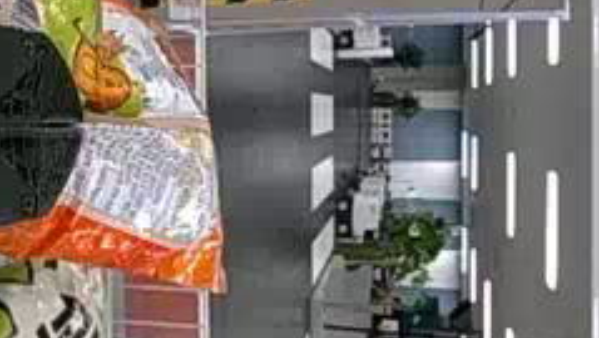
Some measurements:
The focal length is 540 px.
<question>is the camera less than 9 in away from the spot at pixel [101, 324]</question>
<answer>no</answer>
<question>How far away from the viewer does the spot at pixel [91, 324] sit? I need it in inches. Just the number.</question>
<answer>13.1</answer>
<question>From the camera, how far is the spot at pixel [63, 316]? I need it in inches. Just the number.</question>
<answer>12.2</answer>
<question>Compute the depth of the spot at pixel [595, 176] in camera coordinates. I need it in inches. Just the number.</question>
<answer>13.1</answer>
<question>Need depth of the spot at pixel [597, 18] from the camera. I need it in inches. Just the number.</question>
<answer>12.8</answer>
